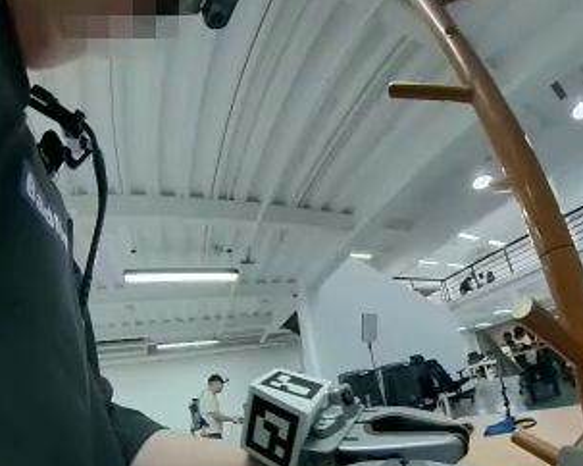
The camera sees pixel (374,170) at a depth of 2.6 m.
In camera coordinates, pixel (235,364) has a depth of 4.8 m.
The camera is separated from pixel (216,103) by 2.0 m.
Between pixel (478,214) and pixel (310,205), the one closer to the camera is pixel (310,205).
In this image, the depth of pixel (464,222) is roughly 4.6 m.
The camera is separated from pixel (266,93) by 2.0 m.
